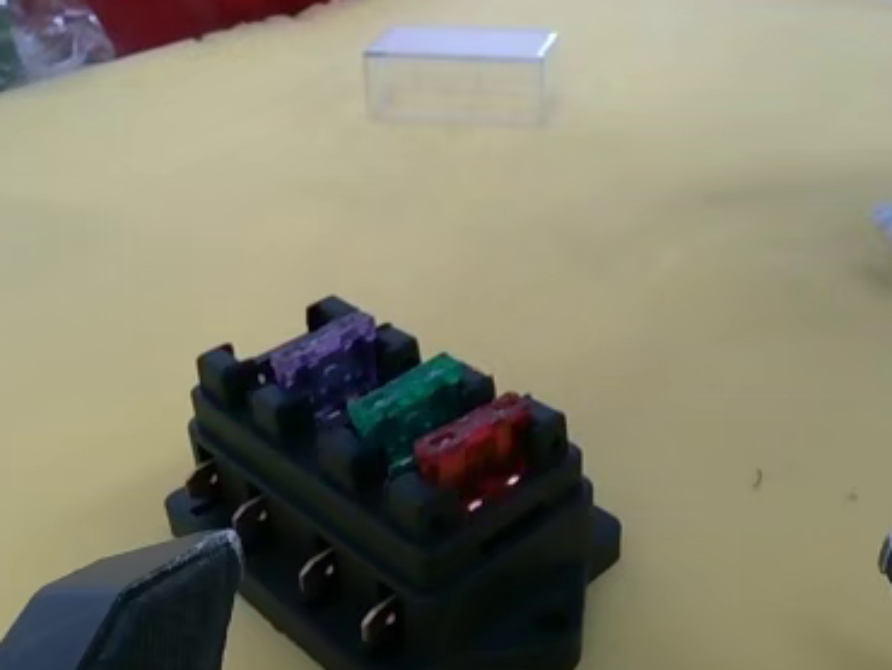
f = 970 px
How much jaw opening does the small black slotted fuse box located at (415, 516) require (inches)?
Approximately 2 in
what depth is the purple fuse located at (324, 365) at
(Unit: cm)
Approximately 16 cm
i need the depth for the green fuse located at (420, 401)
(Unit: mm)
Approximately 146 mm
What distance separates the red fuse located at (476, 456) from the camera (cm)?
Approximately 14 cm
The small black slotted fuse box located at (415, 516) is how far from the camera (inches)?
Approximately 5 in
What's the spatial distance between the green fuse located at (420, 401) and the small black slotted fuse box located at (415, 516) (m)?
Approximately 0.02 m
